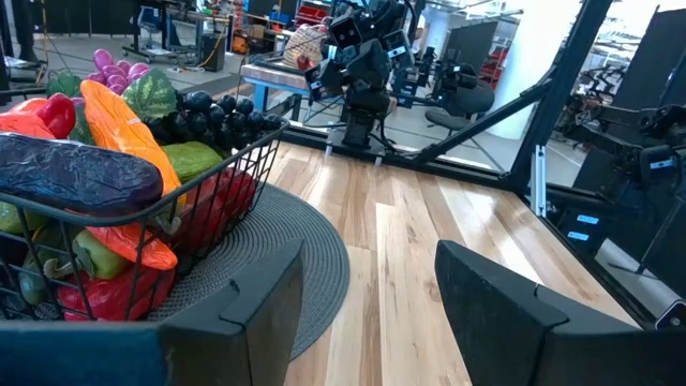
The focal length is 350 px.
Q1. Need to align with the purple eggplant seen at <74, 176>: what's my horizontal and vertical correction? Tell me briefly.
A1. Just 0.147 metres left and 0.005 metres up.

Q2. What's the forward offset of the purple eggplant seen at <74, 176> from the fingertips along the tool axis? Tell me briefly.
A2. The purple eggplant seen at <74, 176> is 0.070 metres ahead.

